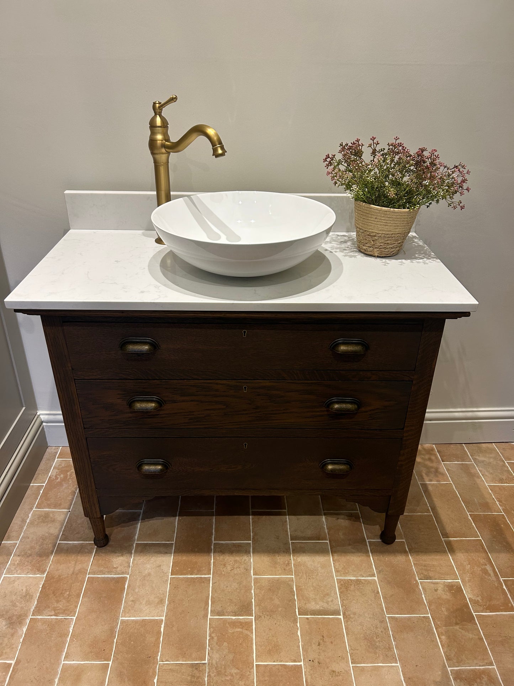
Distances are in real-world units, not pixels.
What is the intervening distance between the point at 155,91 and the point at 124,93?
0.29ft

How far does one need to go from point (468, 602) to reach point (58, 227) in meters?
1.66

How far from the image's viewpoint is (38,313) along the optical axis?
1118mm

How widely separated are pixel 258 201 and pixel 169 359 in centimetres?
53

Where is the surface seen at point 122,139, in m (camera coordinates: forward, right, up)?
(1.42, -0.39, 0.59)

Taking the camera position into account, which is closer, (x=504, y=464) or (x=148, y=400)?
(x=148, y=400)

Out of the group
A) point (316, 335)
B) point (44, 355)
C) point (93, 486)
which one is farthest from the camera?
point (44, 355)

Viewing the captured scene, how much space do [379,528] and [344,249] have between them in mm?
916

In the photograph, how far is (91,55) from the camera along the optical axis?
1.32m

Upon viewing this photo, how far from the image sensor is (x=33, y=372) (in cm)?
180

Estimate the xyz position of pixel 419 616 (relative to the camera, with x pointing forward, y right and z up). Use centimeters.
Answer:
(138, 45, -76)

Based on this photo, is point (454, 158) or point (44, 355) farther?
point (44, 355)

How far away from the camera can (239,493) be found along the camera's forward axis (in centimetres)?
145

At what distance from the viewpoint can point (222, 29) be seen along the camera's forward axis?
1295 millimetres

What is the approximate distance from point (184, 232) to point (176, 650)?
1101 mm

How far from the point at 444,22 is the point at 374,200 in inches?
20.5

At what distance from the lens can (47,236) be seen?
1558 mm

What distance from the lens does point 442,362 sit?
1813 mm

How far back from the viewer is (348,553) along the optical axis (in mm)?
1540

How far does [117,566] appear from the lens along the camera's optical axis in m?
1.49

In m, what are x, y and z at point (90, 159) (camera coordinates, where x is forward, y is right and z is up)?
(1.44, -0.49, 0.54)

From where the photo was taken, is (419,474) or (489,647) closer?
(489,647)

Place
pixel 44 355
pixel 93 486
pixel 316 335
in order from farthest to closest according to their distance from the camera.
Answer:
1. pixel 44 355
2. pixel 93 486
3. pixel 316 335
